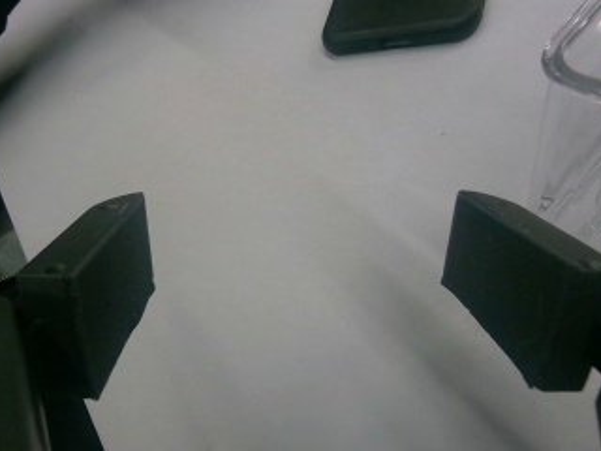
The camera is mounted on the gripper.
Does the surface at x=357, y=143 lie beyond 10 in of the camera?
no

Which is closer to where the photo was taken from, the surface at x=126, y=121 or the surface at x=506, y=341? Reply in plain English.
Comparing how far the surface at x=126, y=121 and the surface at x=506, y=341 are from the camera, the nearer is the surface at x=506, y=341.

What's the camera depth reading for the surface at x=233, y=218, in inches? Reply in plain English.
In camera coordinates, the surface at x=233, y=218 has a depth of 7.5 in.

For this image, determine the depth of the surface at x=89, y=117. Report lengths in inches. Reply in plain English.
The z-distance from the camera to the surface at x=89, y=117 is 11.1 in.

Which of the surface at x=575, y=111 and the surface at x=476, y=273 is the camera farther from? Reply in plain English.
Comparing the surface at x=476, y=273 and the surface at x=575, y=111, the more distant object is the surface at x=575, y=111.

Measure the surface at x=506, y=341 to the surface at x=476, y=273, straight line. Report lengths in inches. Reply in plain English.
As the crow flies, the surface at x=506, y=341 to the surface at x=476, y=273 is 0.6 in.

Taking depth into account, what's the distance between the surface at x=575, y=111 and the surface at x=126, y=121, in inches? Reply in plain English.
A straight line from the surface at x=575, y=111 to the surface at x=126, y=121 would be 9.5 in long.

